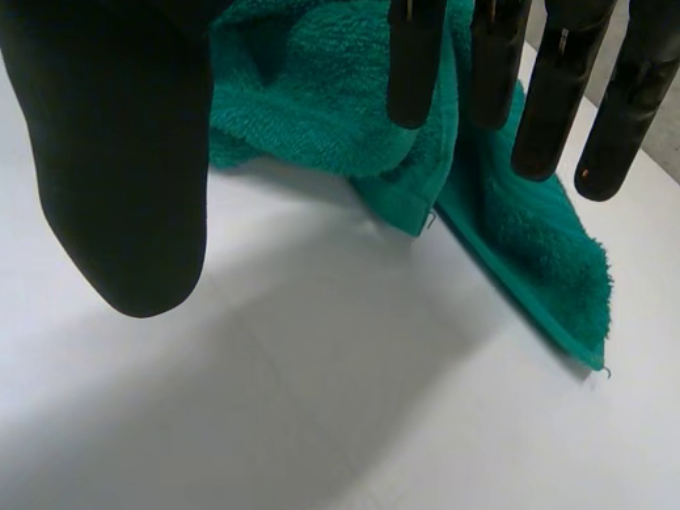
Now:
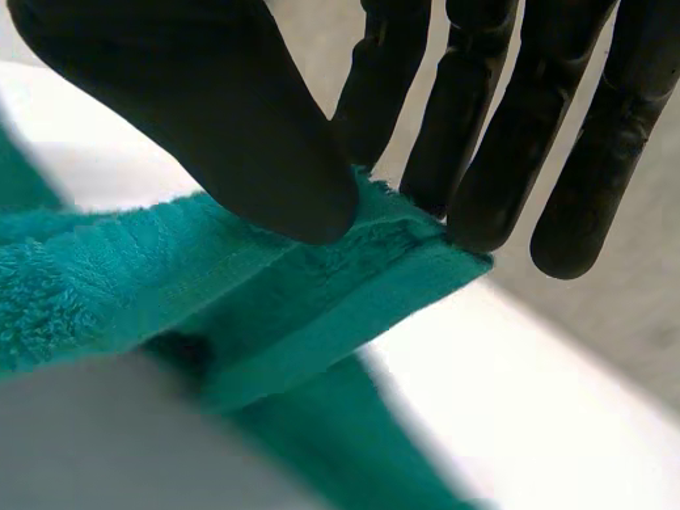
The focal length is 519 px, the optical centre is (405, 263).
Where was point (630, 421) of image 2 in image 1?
[640, 192]
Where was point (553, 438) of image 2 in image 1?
[562, 179]
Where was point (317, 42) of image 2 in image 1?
out of view
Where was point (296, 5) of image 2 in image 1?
out of view
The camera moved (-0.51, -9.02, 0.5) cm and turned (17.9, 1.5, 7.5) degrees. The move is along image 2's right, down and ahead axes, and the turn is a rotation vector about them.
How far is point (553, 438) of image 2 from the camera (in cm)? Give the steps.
In image 1: (562, 179)
Lens distortion: small
Without the rotation = (562, 179) rotated by (-17.9, -1.5, -7.5) degrees = (545, 323)
Disparity in y = 323 - 438 = -115 px
Pixels from centre = 323 - 263 = 60 px
Depth = (focal length * move down - pixels from centre * move ahead) / disparity = (519 * (-9.02) - 60 * 0.5) / (-115) = (-4681.38 - 30) / (-115) = -4711.38 / (-115) = 41.0 cm
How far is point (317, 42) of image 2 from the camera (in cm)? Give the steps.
In image 1: out of view, so can't triangulate
Depth ~ 80.8 cm
